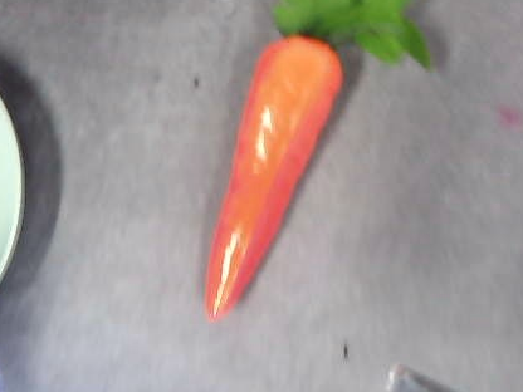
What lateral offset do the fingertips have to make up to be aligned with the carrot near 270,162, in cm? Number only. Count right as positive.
+3.5
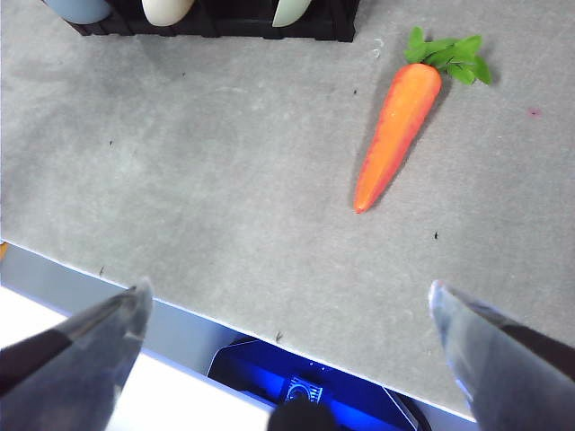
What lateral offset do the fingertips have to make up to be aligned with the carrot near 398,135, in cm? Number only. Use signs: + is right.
+9.0
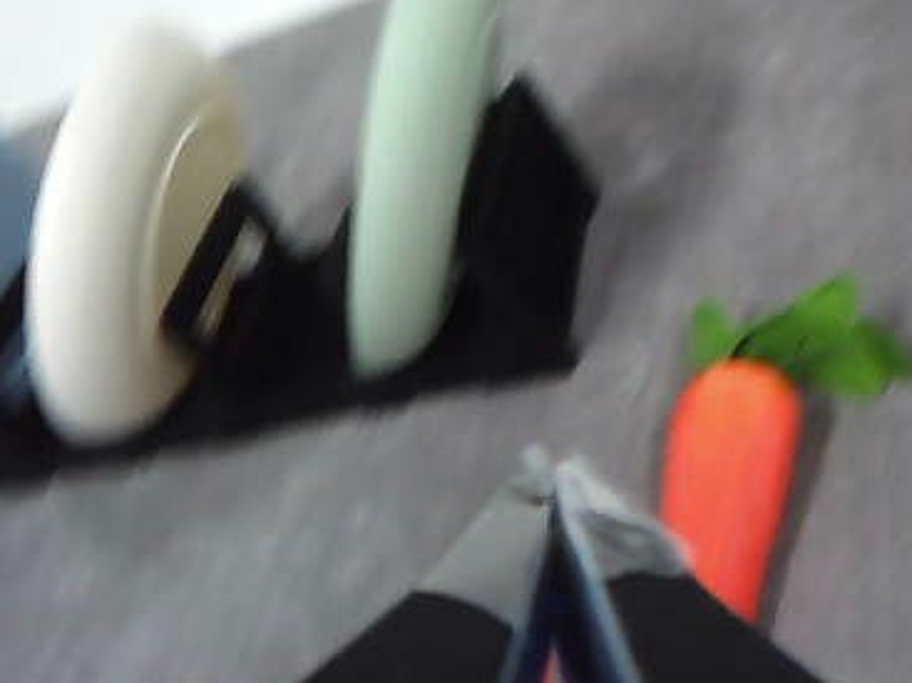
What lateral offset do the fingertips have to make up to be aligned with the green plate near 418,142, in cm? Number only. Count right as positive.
-4.5
